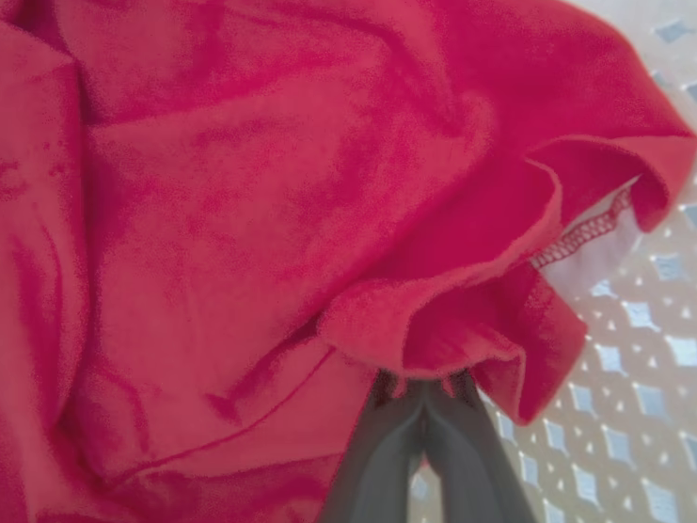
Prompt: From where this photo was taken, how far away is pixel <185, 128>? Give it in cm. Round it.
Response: Somewhere near 10 cm.

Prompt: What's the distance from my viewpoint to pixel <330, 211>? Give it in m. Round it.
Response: It's roughly 0.10 m from the lens.

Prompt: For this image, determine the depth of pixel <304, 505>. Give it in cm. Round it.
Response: The depth is 10 cm.

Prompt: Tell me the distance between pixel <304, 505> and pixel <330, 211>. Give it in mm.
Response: They're about 62 mm apart.

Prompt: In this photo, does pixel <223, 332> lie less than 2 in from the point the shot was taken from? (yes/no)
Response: No

